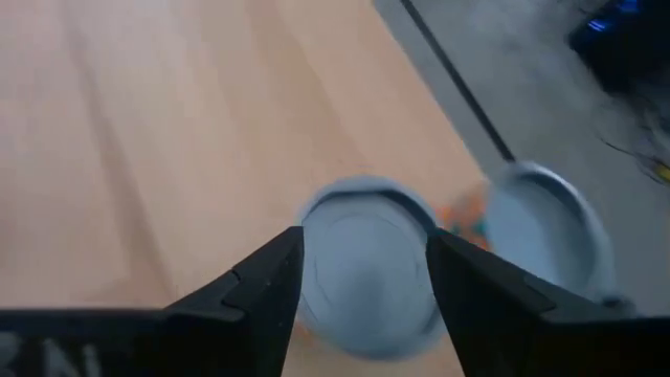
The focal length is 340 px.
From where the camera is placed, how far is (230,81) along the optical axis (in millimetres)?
197

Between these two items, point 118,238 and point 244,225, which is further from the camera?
point 118,238

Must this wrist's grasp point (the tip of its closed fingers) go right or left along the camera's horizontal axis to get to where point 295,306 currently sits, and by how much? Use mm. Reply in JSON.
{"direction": "left", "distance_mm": 22}

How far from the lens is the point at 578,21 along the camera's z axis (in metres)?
2.404

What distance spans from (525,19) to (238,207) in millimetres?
2670

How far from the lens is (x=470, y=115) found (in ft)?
5.605

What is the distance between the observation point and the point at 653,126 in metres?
2.168

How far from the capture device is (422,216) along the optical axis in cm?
13.7

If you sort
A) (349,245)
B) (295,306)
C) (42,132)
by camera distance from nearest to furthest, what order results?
(295,306), (349,245), (42,132)

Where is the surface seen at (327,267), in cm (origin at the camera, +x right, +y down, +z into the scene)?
(-0.2, 2.9, 12.2)

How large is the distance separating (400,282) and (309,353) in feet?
0.197

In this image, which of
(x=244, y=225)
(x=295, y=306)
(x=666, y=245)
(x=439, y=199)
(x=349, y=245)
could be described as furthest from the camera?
(x=666, y=245)

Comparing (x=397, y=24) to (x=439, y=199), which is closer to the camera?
(x=439, y=199)

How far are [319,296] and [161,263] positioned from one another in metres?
0.080

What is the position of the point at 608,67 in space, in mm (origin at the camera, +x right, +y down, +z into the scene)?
(1761, -761, 2147)

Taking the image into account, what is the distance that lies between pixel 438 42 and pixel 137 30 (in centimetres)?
193.8

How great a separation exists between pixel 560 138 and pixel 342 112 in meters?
2.070

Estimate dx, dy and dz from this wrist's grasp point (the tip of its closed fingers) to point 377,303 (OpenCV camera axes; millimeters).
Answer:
(5, 23, 11)

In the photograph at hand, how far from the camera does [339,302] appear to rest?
11.7cm

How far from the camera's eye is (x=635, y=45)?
2.023 meters

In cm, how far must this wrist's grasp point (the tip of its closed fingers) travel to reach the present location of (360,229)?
2.1

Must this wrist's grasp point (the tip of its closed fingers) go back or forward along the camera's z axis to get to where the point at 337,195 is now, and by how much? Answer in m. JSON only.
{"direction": "forward", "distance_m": 0.023}

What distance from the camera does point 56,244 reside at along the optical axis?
26.3 cm

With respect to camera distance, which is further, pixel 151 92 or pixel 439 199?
pixel 439 199

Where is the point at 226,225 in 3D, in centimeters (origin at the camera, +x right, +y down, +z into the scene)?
(-5.2, 1.9, 16.4)

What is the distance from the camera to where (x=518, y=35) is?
2121 millimetres

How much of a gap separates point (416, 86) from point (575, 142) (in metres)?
2.096
